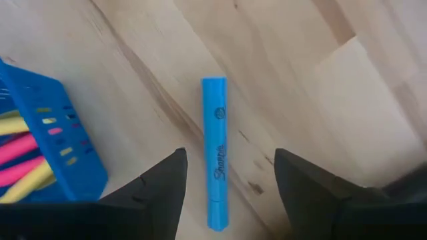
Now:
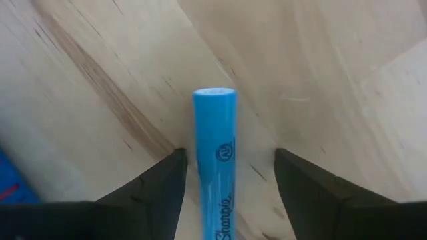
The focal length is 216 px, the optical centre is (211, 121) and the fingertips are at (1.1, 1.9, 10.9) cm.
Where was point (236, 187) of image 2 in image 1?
[228, 141]
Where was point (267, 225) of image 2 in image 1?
[250, 172]
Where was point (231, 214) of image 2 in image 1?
[224, 158]
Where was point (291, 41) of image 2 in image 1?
[261, 52]
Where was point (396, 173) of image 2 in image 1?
[336, 138]
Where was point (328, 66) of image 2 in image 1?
[284, 66]
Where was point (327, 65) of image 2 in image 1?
[283, 65]
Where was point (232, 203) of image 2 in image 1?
[225, 151]
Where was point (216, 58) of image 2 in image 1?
[216, 61]
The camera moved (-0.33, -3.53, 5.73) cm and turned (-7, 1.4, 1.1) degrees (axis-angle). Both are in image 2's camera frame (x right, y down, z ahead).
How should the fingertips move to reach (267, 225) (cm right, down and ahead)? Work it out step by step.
Match in image 1: (250, 172)
Lens distortion: small
With the camera's turn undone = (250, 172) rotated by (7, -1.4, -1.1) degrees = (245, 144)
Parallax in y = 144 - 225 = -81 px
Pixels from centre = 144 - 121 = 23 px
Depth = (focal length * move down - pixels from centre * move ahead) / parallax = (216 * (-3.53) - 23 * 5.73) / (-81) = (-762.48 - 131.79) / (-81) = -894.27 / (-81) = 11.0 cm
Right of the camera = (x - centre x) * depth / focal length = (267 - 211) * 11.0 / 216 = 2.9 cm
Down from the camera = (y - centre y) * depth / focal length = (225 - 121) * 11.0 / 216 = 5.3 cm
Offset = (right, down, depth) - fingertips = (2.9, 5.3, 11.0) - (1.1, 1.9, 10.9) = (1.8, 3.4, 0.1) cm
Would closing now pinch that exact spot? no
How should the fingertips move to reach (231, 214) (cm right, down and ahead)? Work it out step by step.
Match in image 1: (224, 158)
Lens distortion: small
With the camera's turn undone = (224, 158) rotated by (7, -1.4, -1.1) degrees = (219, 131)
Parallax in y = 131 - 214 = -83 px
Pixels from centre = 131 - 121 = 10 px
Depth = (focal length * move down - pixels from centre * move ahead) / parallax = (216 * (-3.53) - 10 * 5.73) / (-83) = (-762.48 - 57.3) / (-83) = -819.78 / (-83) = 9.9 cm
Right of the camera = (x - centre x) * depth / focal length = (231 - 211) * 9.9 / 216 = 0.9 cm
Down from the camera = (y - centre y) * depth / focal length = (214 - 121) * 9.9 / 216 = 4.3 cm
Offset = (right, down, depth) - fingertips = (0.9, 4.3, 9.9) - (1.1, 1.9, 10.9) = (-0.2, 2.4, -1.0) cm
Would closing now pinch that exact spot? no
